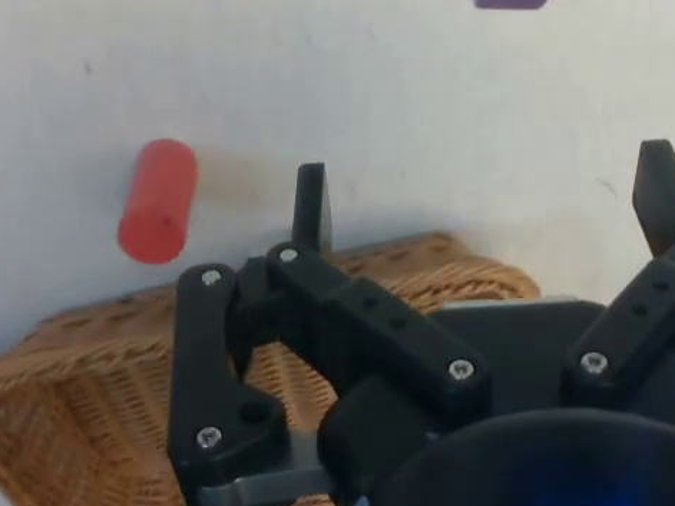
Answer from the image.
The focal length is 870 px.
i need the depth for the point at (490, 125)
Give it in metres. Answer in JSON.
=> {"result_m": 0.425}
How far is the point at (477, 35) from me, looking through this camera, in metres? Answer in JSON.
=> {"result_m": 0.397}
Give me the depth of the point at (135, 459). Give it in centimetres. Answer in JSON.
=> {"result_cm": 53.0}
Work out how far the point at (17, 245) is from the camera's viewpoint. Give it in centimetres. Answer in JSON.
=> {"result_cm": 45.0}
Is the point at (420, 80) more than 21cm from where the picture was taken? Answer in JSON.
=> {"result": true}
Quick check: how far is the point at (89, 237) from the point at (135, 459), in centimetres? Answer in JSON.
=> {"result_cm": 15.6}
